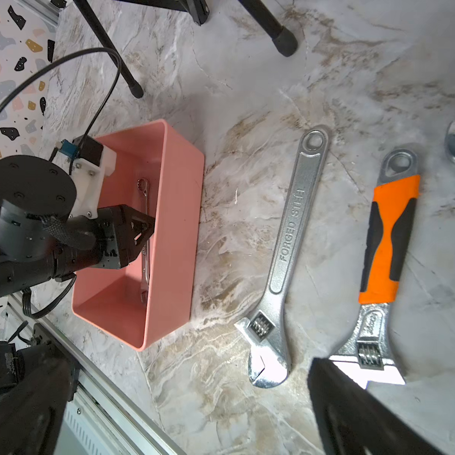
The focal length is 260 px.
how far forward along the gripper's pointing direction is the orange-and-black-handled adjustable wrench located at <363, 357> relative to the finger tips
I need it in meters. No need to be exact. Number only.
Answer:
0.08
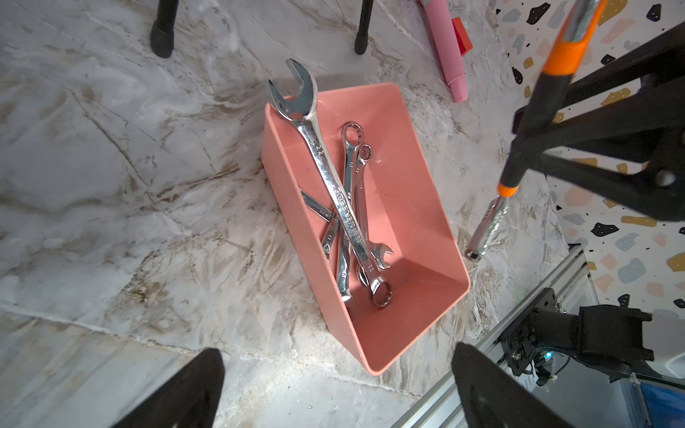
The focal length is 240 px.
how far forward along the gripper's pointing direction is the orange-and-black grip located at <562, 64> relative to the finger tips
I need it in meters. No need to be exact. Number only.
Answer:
0.07
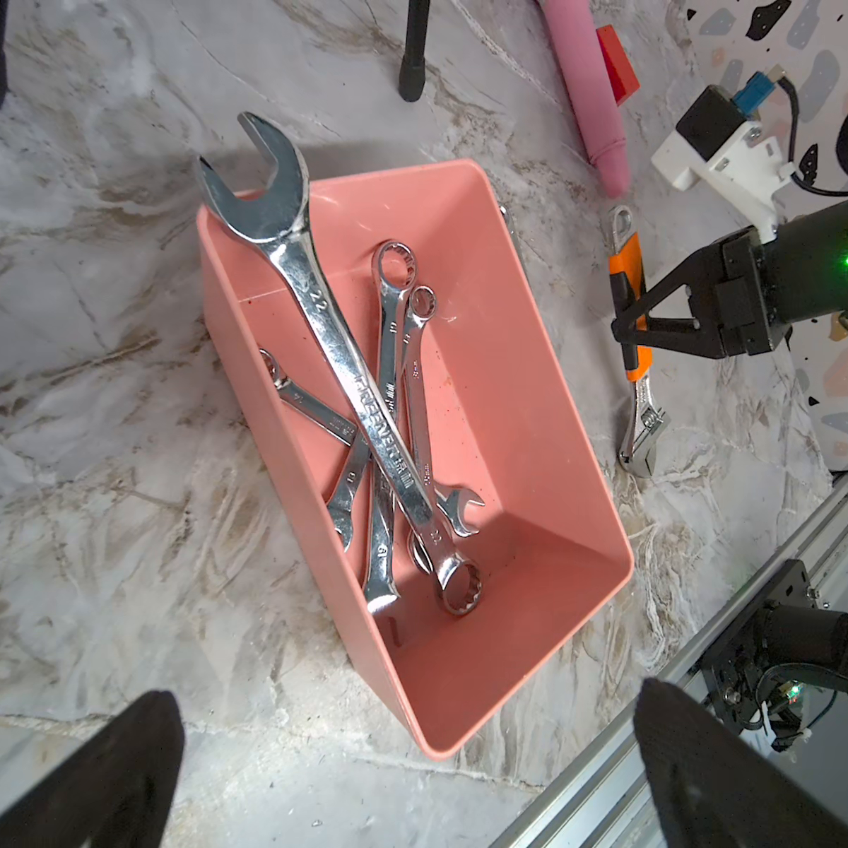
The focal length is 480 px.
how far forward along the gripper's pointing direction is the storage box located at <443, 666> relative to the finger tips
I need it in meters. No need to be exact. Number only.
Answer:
0.11
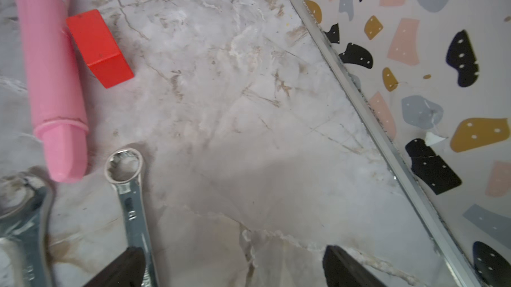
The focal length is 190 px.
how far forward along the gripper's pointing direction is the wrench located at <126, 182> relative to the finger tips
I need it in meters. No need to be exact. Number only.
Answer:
0.06
